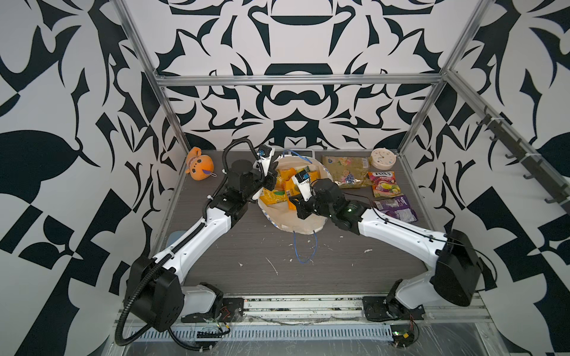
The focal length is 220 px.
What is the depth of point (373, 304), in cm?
75.6
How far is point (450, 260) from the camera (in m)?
0.420
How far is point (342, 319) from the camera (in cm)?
74.0
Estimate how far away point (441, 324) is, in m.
0.730
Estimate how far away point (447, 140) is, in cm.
93.3
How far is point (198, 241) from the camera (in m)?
0.482
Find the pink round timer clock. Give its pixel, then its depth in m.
(382, 158), 1.168 m
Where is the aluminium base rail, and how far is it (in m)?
(280, 317), 0.742 m
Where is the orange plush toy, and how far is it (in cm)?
(200, 165), 105.2 cm
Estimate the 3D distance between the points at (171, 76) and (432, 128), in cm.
118.4
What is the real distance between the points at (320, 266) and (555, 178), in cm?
69.6
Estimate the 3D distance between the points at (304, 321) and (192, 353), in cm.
35.2
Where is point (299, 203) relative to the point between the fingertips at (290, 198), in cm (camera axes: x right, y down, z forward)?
2.8, 0.4, -11.0
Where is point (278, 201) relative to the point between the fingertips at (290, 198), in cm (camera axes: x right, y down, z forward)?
-4.7, 3.7, 20.1
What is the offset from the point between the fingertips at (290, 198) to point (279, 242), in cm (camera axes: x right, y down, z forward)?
-4.2, 18.8, 10.6
